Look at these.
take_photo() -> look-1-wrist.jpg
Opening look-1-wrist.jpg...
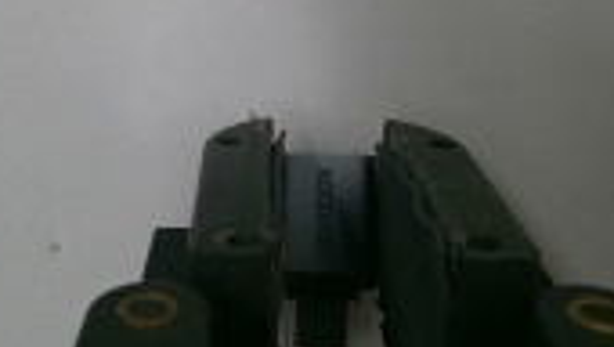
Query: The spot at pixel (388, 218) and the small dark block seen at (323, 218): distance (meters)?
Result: 0.007 m
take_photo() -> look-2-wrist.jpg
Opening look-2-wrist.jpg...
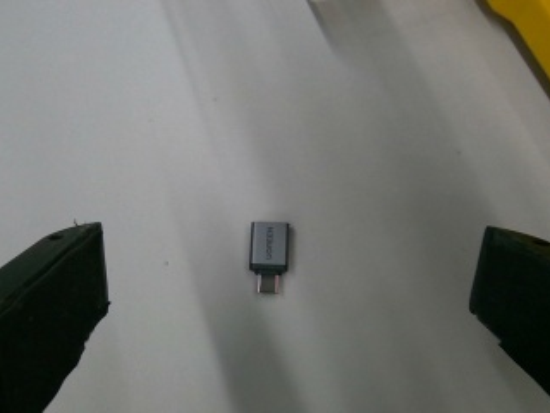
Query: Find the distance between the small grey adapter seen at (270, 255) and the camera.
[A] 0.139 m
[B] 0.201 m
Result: [A]
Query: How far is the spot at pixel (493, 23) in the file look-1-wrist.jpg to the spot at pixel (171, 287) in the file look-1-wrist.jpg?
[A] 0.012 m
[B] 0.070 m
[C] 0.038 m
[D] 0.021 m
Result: [B]
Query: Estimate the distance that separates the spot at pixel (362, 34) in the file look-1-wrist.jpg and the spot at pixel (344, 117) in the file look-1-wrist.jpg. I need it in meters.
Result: 0.013 m
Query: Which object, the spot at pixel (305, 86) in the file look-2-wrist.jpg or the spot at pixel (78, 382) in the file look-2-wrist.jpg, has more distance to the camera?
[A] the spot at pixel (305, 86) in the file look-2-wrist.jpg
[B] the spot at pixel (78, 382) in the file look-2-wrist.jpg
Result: [A]
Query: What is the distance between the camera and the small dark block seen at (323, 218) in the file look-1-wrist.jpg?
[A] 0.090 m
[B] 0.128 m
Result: [A]
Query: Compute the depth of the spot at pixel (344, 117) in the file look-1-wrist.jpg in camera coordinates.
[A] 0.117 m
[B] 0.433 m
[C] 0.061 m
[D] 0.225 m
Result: [A]
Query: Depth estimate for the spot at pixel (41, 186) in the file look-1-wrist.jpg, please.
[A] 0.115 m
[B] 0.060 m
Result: [A]
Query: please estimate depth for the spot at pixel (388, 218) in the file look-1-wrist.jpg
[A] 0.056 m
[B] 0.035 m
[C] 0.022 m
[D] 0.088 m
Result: [D]
